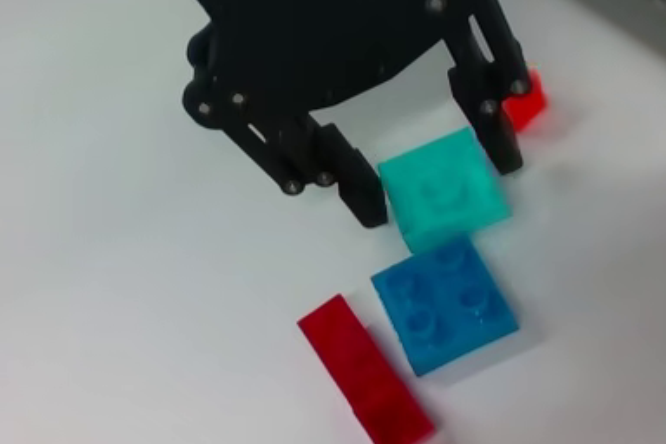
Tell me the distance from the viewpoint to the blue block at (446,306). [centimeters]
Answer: It's roughly 29.6 cm from the lens.
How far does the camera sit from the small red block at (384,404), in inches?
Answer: Estimated at 11.2 in.
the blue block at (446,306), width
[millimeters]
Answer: Probably around 30 mm.
